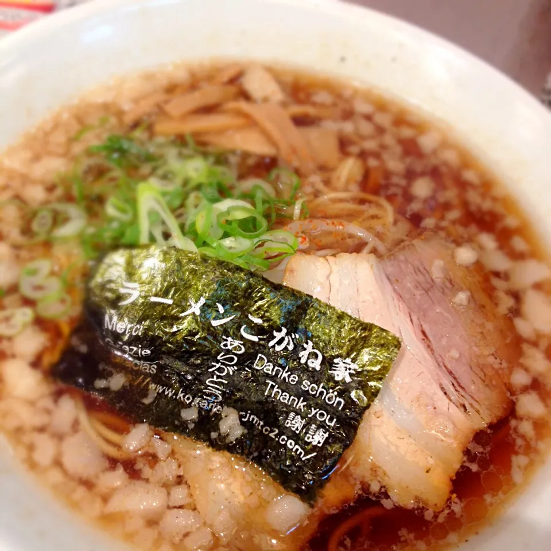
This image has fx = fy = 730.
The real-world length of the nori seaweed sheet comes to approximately 3.0 in.
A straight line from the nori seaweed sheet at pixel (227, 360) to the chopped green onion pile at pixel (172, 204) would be 2.4 in long.
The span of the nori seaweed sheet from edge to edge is 1.8 in.
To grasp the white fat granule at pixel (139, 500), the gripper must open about 0.4 in.
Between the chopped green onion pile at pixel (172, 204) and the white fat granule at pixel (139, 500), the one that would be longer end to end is the chopped green onion pile.
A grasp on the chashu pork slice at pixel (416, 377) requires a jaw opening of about 2.2 in.
